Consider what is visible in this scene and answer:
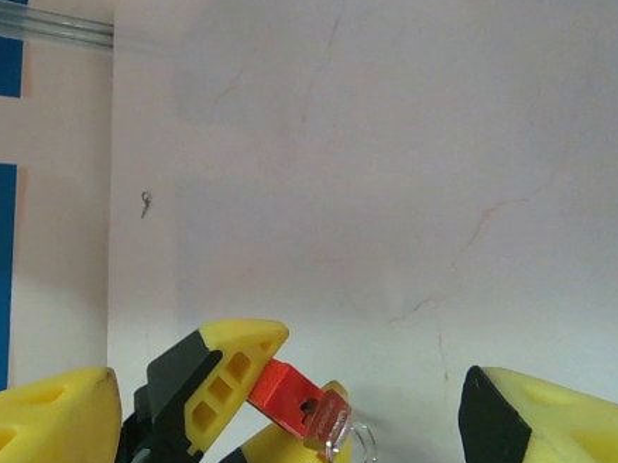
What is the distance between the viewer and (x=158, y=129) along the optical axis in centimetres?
64.0

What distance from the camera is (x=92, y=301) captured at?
2.761 ft

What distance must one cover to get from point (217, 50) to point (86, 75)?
49.6 centimetres

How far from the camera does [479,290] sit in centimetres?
24.3

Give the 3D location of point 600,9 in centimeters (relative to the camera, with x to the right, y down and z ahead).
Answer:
(10.5, -8.0, 19.8)

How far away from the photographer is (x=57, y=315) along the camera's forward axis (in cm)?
81.5

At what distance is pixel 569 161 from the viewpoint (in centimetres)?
20.8

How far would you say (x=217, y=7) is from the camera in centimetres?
50.0

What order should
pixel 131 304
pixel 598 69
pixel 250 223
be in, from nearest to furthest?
1. pixel 598 69
2. pixel 250 223
3. pixel 131 304

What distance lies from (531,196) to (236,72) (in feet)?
1.001

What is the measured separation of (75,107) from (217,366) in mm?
774

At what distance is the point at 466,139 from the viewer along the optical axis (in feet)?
0.821

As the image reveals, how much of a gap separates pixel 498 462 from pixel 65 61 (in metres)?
0.952

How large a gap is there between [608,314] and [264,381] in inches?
5.14

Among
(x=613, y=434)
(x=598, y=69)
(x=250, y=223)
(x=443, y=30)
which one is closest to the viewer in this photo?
(x=613, y=434)

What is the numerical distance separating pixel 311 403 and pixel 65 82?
0.815 metres

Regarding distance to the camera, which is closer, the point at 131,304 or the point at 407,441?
the point at 407,441

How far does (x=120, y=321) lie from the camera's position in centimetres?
75.1

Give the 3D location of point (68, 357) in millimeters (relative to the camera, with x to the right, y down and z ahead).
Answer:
(-356, 186, 814)

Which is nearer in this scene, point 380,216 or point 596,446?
point 596,446

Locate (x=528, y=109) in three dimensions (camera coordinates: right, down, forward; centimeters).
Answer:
(8.8, -4.9, 22.3)

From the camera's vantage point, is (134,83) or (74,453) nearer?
(74,453)

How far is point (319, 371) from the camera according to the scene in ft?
1.125
